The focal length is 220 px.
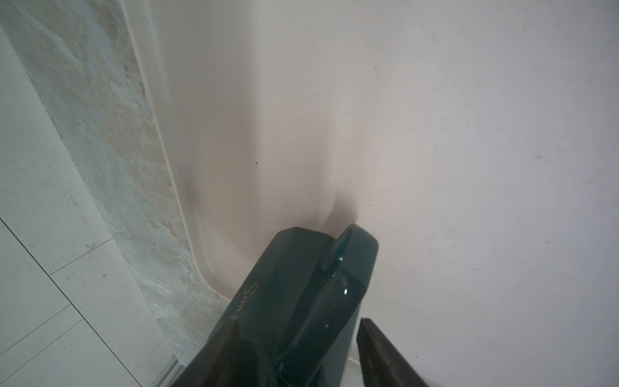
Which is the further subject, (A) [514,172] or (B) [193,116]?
(B) [193,116]

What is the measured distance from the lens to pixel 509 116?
86mm

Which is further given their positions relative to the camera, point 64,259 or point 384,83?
point 64,259

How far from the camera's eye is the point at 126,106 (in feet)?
0.562

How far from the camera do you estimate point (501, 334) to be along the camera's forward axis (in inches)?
5.39

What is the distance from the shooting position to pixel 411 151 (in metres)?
0.105

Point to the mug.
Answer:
(301, 284)

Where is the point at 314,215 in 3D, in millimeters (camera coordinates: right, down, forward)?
(9, 8, 148)

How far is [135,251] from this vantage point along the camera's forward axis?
0.305 m

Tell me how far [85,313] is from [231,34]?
0.489 meters

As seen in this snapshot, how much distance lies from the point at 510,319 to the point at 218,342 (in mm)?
164

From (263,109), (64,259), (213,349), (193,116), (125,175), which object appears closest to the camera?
(213,349)

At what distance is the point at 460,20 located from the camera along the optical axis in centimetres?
7.9

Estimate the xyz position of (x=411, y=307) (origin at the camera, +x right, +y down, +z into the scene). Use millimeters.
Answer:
(79, 70, 155)

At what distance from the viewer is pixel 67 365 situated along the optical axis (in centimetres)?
36.9

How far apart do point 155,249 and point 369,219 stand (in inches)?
10.61

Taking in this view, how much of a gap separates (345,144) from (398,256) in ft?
0.249

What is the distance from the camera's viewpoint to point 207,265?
0.231 metres
